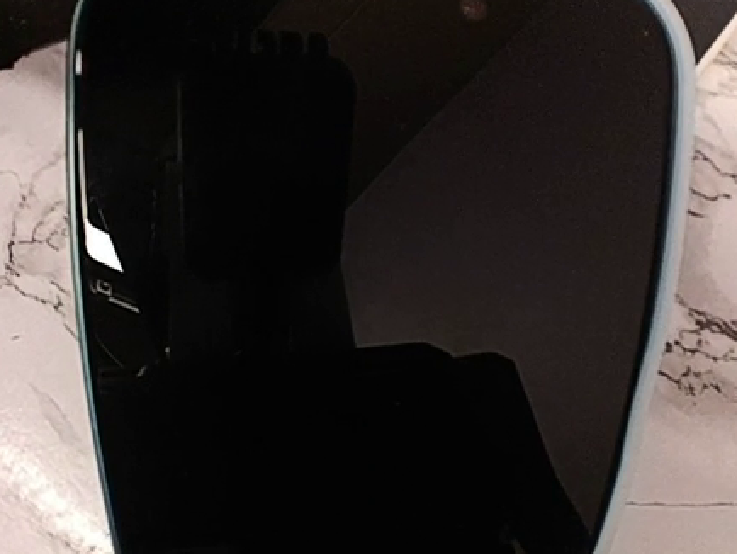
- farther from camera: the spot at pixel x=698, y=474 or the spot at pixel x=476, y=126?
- the spot at pixel x=698, y=474
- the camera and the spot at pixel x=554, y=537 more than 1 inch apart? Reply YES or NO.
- YES
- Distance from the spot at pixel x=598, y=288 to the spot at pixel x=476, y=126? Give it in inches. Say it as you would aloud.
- one inch
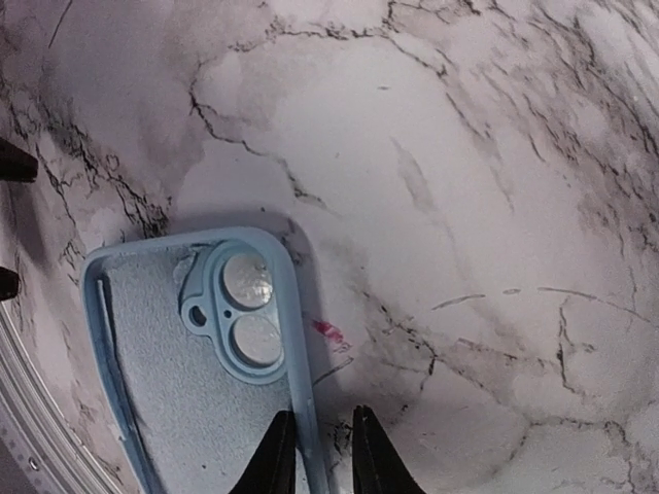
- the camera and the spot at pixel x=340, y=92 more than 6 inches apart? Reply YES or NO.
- NO
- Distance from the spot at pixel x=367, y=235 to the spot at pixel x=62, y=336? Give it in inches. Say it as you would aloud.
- five inches
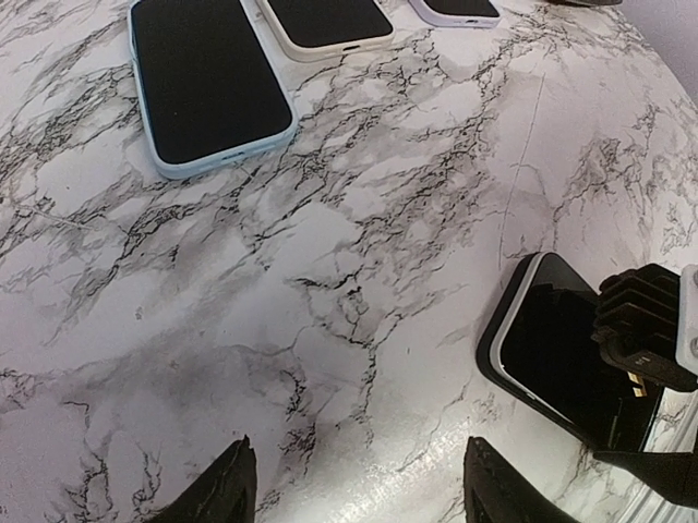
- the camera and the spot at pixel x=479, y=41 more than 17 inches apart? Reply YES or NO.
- NO
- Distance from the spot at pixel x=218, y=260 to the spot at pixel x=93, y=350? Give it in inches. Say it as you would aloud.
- three inches
